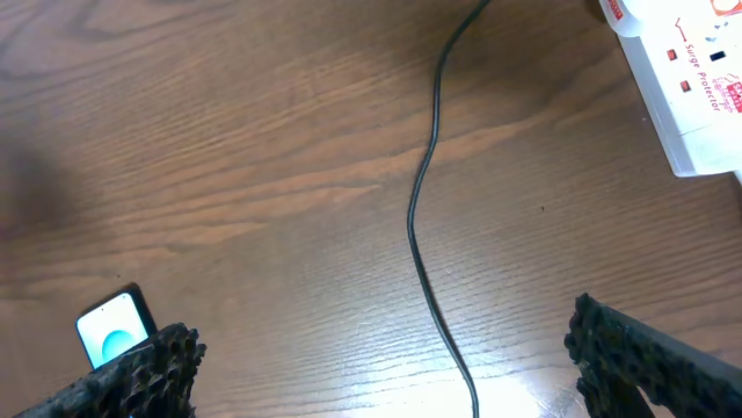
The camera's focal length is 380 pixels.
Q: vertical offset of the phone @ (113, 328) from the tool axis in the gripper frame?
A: The gripper's vertical error to the phone @ (113, 328), expressed in its own frame, is 17.7 centimetres down.
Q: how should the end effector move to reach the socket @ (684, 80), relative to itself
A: Estimate: 20.2 centimetres to the right, 4.6 centimetres up and 18.1 centimetres forward.
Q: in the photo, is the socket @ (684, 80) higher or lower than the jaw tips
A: In the photo, the socket @ (684, 80) appears higher than the jaw tips.
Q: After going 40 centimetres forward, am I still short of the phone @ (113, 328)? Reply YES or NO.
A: NO.
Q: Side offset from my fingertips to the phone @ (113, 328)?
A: My estimate is 24.0 centimetres to the left.
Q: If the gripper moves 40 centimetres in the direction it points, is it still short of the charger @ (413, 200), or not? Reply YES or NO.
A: NO.
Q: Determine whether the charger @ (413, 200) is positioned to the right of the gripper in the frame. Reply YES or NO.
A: YES.
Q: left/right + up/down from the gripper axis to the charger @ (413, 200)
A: The alignment correction needed for the charger @ (413, 200) in gripper coordinates is 3.5 centimetres to the right and 4.8 centimetres down.
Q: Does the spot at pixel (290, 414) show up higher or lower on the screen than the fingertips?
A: In the picture, the spot at pixel (290, 414) appears lower than the fingertips.
